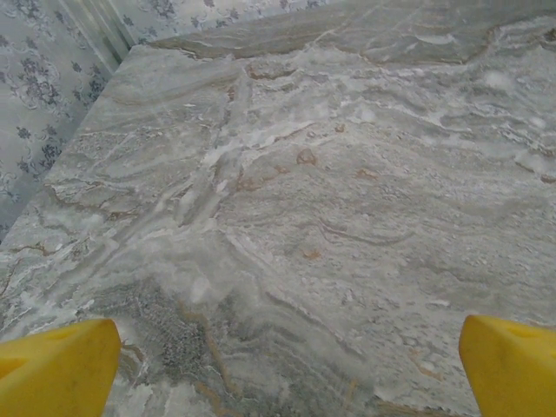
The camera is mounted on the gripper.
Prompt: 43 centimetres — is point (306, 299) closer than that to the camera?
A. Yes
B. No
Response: A

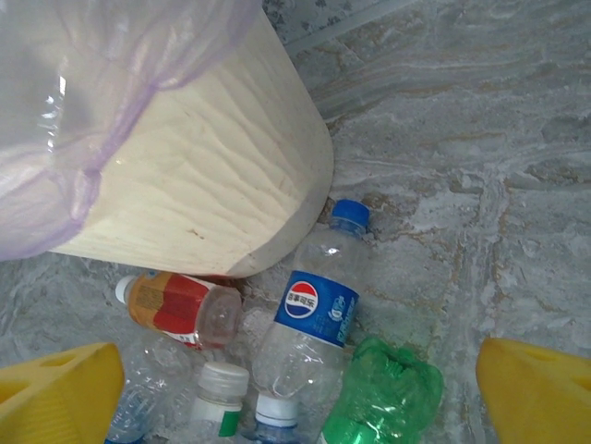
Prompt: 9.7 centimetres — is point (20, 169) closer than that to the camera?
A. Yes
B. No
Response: B

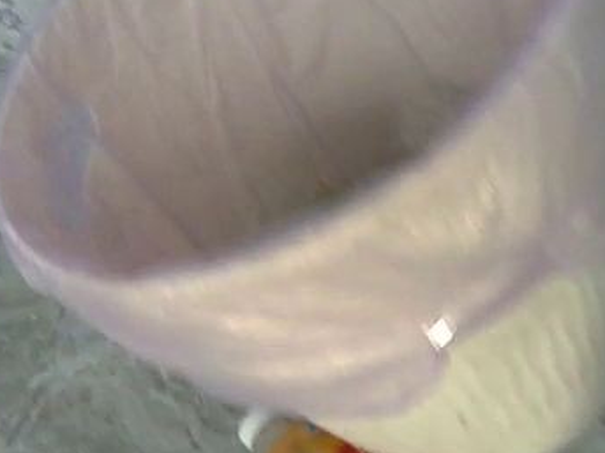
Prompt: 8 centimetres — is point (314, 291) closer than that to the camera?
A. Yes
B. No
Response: B

